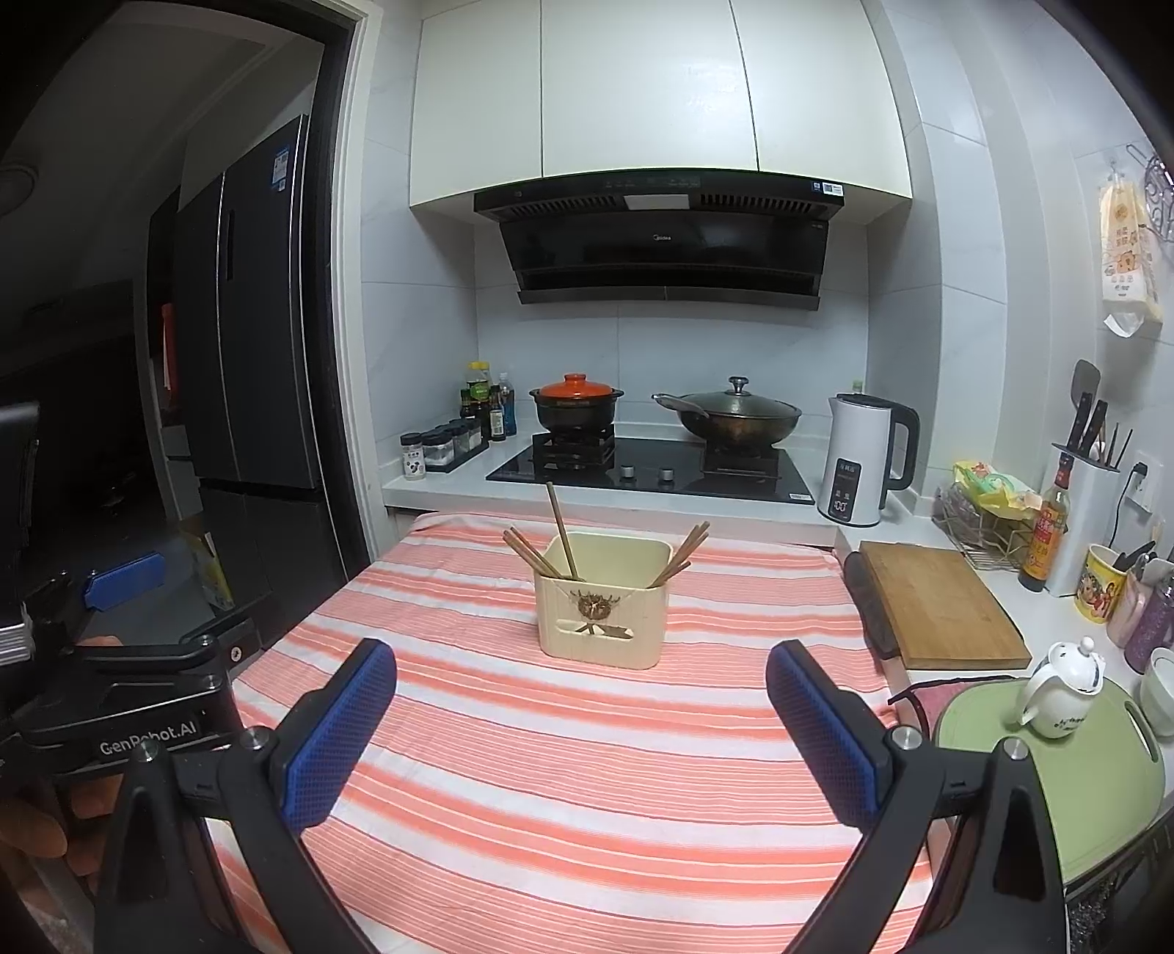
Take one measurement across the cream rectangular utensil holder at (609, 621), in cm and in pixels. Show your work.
Physical span ≈ 15.6 cm
Opposite edges: (535, 593), (666, 606)
Span in the image = √((666 - 535)² + (606 - 593)²) = 132 px
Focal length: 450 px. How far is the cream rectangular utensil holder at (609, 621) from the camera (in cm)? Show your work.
Distance from the camera = focal length × physical span / span in the image = 450 × 15.6 / 132 = 53.2 cm
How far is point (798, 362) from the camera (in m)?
1.189
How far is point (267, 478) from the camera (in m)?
1.096
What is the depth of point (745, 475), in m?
1.023
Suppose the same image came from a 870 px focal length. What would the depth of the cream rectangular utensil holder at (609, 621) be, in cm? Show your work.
Distance from the camera = focal length × physical span / span in the image = 870 × 15.6 / 132 = 102.8 cm
